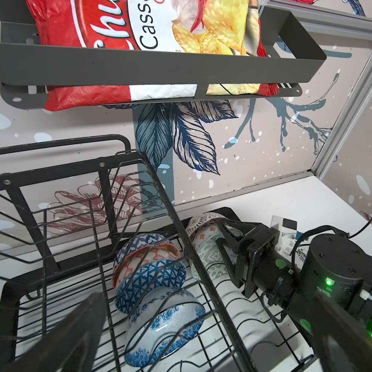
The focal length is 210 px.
how much to move the arm left or right and up or down so it lines up with the blue-white floral bowl at pixel [166, 319]
Use centimetres. 4.9 left and 18.9 down
Would the gripper still be short of the salmon bowl at pixel [149, 254] after advancing 40 centimetres in the direction it points? (Y/N) N
how far forward along the tool axis is the blue-white floral bowl at pixel [166, 319] relative to the finger tips
Use centimetres. Leave out the unit. 11.1
How far does the hand need to go straight ahead to be even with the blue geometric bowl at pixel [153, 278], in centimetres? Leave out the unit. 15.3
Sideways, where's the blue geometric bowl at pixel [153, 278] compared to the fingertips, in centimetres? 7.3 left
Would a move to the left bring the gripper in line with the salmon bowl at pixel [149, 254]? (Y/N) Y
